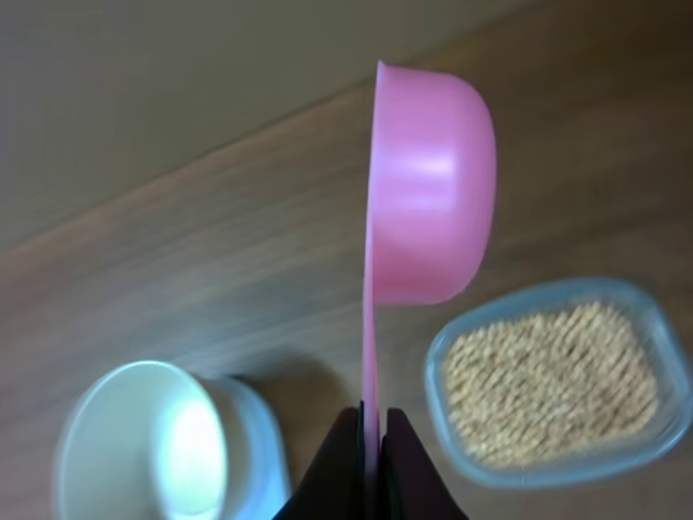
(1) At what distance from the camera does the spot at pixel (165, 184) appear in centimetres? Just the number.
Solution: 59.0
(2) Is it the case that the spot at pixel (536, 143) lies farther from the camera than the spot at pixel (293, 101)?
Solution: no
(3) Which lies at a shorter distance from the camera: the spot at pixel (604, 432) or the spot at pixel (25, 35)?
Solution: spot at pixel (604, 432)
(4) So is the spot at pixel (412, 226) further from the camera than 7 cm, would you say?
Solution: yes
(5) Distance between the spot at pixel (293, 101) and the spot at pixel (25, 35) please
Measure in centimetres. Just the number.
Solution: 24.2
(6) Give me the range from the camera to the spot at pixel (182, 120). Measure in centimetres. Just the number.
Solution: 51.6
